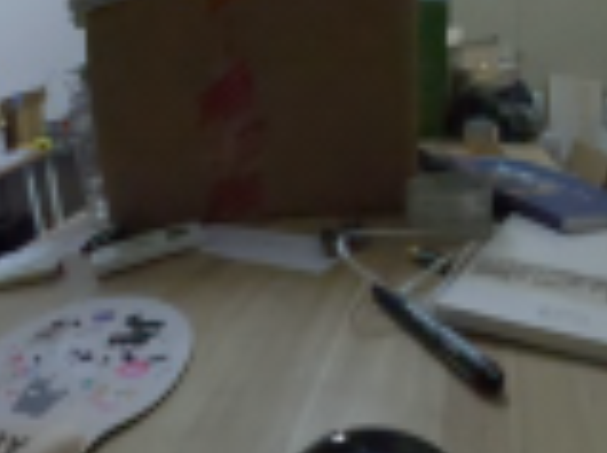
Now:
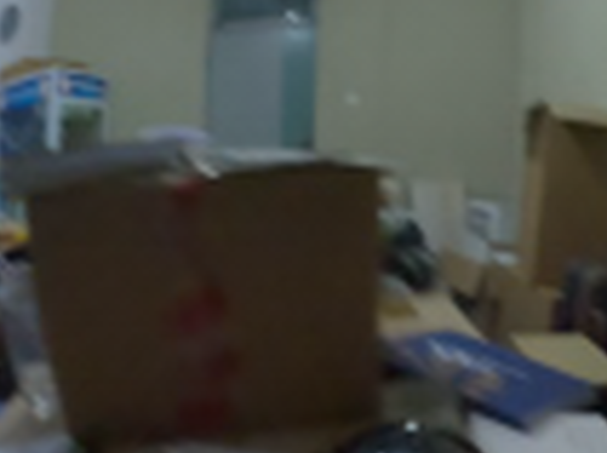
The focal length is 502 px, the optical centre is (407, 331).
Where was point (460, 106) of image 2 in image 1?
[598, 5]
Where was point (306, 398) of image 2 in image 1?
[334, 182]
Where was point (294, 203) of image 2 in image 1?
out of view
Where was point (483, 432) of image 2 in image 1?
[515, 228]
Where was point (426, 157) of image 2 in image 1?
[563, 53]
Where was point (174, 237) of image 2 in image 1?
[211, 25]
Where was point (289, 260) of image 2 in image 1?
[318, 40]
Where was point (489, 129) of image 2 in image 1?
out of view
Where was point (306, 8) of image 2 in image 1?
out of view
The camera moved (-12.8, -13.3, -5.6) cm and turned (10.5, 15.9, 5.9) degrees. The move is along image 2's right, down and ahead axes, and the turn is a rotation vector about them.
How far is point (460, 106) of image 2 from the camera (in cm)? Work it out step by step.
In image 1: (598, 5)
Lens distortion: too large to triangulate
Estimated depth: about 348.1 cm
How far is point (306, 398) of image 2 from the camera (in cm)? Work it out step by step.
In image 1: (334, 182)
Lens distortion: small
Corrected for the turn = (334, 182) rotated by (-10.5, -15.9, -5.9) degrees = (176, 286)
Shift in x = 176 - 306 = -130 px
Pixels from centre = 176 - 407 = -231 px
Depth = (focal length * move right - pixels from centre * move ahead) / shift = (502 * (-12.8) - (-231) * (-5.6)) / (-130) = (-6425.6 - 1293.6) / (-130) = -7719.2 / (-130) = 59.4 cm
